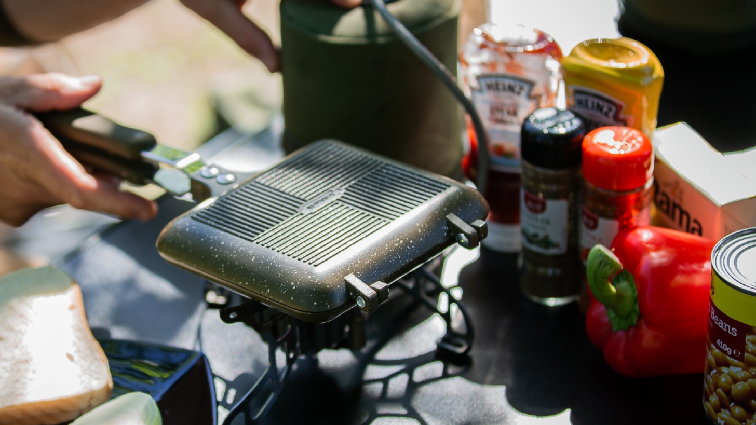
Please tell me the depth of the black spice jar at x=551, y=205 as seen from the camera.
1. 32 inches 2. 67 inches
1
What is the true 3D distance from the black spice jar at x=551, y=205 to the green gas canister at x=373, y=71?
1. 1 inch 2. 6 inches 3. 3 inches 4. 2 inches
2
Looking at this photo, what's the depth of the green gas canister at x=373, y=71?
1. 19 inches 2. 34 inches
2
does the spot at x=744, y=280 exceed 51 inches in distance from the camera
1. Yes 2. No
2
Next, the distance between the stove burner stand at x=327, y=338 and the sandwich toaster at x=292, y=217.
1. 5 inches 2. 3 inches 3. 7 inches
2
